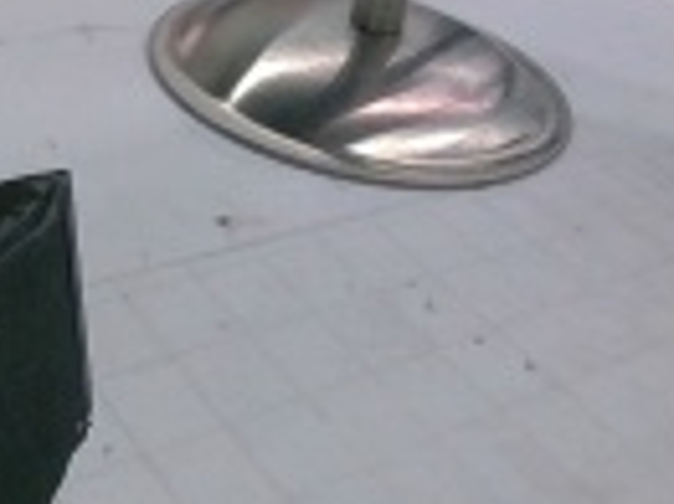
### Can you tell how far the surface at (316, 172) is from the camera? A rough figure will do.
~33 centimeters

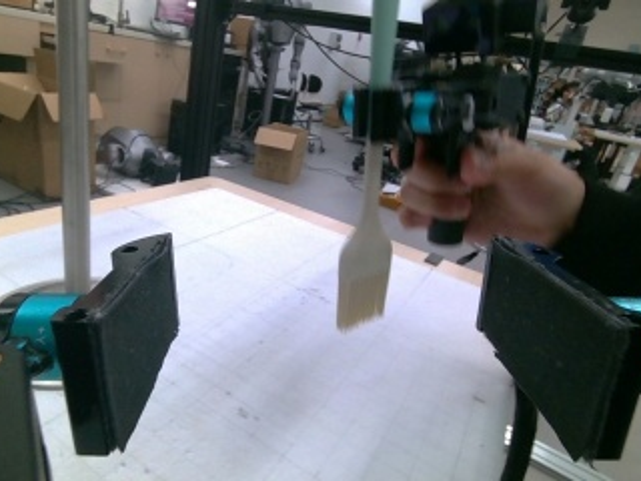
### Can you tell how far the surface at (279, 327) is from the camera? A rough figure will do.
~40 centimeters

